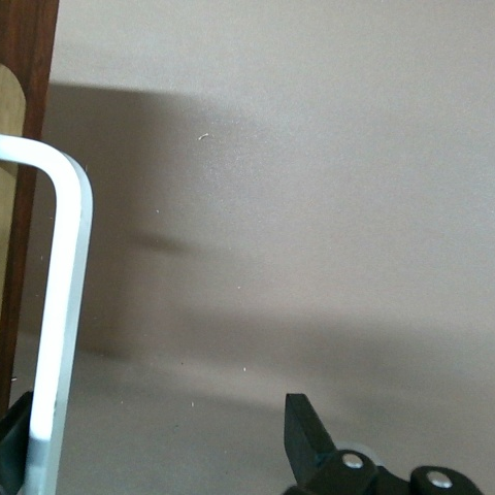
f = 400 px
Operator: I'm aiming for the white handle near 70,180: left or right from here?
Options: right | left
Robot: left
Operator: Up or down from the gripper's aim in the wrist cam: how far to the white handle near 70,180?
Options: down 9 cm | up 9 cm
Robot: up 9 cm
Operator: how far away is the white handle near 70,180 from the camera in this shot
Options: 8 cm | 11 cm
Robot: 11 cm
